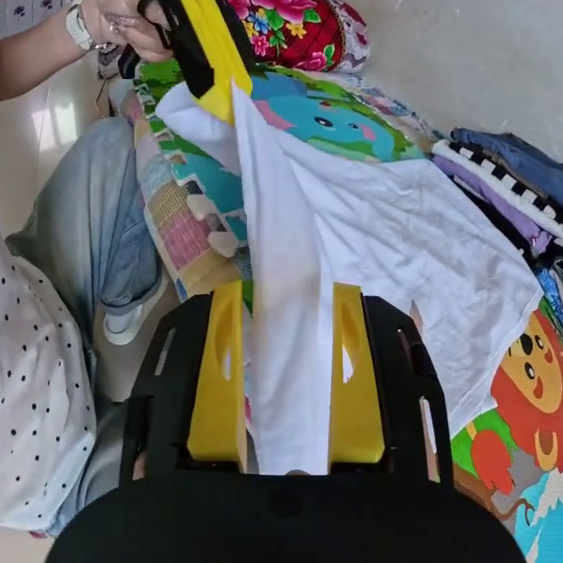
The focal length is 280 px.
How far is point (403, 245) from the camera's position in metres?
0.40

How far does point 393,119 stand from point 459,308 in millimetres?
820

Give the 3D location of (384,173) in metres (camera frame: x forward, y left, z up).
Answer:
(0.524, -0.208, 0.219)

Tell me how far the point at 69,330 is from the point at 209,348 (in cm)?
35.7

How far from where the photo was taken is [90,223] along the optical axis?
0.46m

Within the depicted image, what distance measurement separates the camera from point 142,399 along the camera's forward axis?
69 mm

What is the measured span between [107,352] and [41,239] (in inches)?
19.76

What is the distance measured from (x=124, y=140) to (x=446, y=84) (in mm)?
1097

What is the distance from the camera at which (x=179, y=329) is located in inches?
3.52

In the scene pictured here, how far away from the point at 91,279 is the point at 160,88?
1.470ft

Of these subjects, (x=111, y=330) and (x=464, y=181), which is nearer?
(x=464, y=181)

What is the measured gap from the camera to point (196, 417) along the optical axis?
6.5 centimetres

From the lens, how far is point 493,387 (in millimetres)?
306

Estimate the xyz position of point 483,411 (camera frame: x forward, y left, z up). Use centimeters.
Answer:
(27.6, -25.4, -16.3)

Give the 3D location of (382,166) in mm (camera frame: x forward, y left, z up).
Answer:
(550, -215, 246)

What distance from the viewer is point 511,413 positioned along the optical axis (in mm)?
289

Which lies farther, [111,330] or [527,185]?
[111,330]

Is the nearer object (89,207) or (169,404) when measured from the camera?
(169,404)

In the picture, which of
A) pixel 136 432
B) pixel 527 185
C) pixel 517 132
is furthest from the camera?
pixel 517 132

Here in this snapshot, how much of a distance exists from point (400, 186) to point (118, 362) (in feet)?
2.94

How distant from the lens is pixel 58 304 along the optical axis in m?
0.32

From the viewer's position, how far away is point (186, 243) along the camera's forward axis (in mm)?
362

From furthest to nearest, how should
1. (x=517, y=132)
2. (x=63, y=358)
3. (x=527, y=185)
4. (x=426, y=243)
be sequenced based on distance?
(x=517, y=132) → (x=527, y=185) → (x=426, y=243) → (x=63, y=358)
